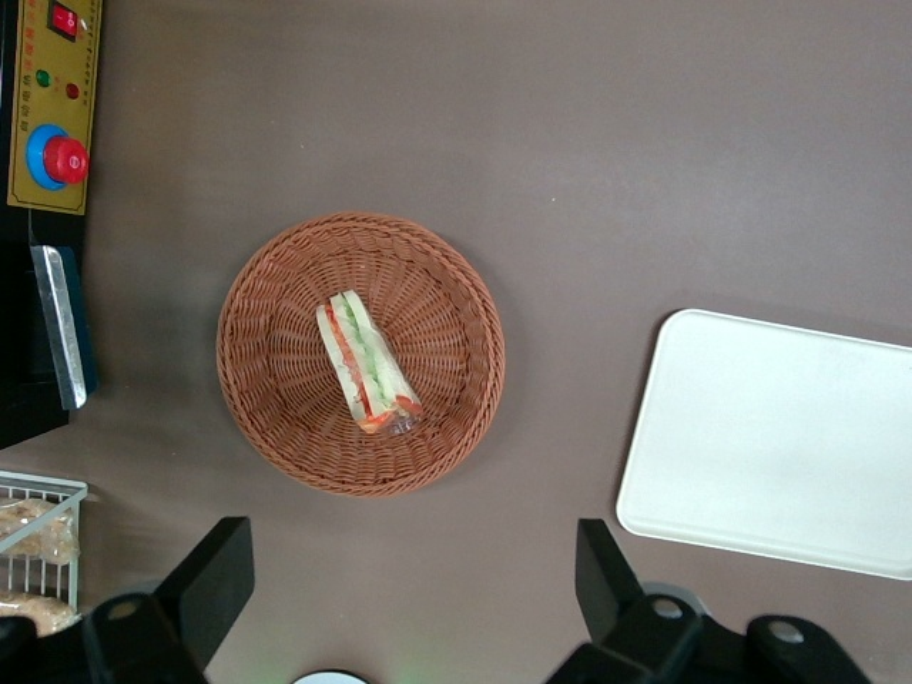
<question>i wonder if the basket at 422,292 is wider than 50cm
1) Yes
2) No</question>
<answer>2)</answer>
<question>The sandwich at 385,405 and the basket at 422,292: which one is nearer to the camera?
1) the sandwich
2) the basket</question>
<answer>1)</answer>
